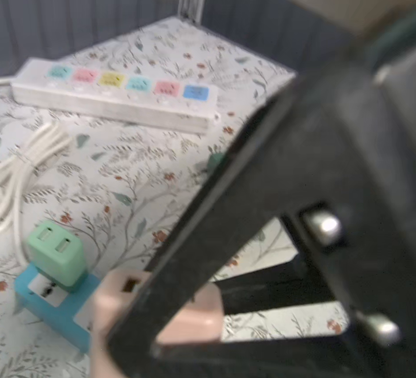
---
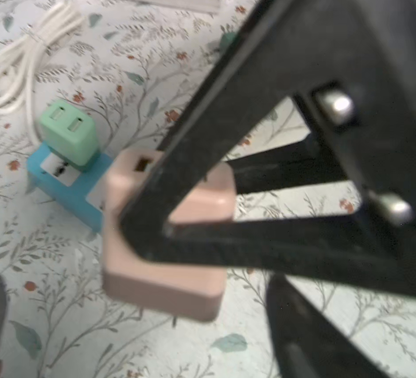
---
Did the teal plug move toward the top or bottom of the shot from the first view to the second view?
top
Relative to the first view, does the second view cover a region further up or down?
down
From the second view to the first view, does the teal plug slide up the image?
no
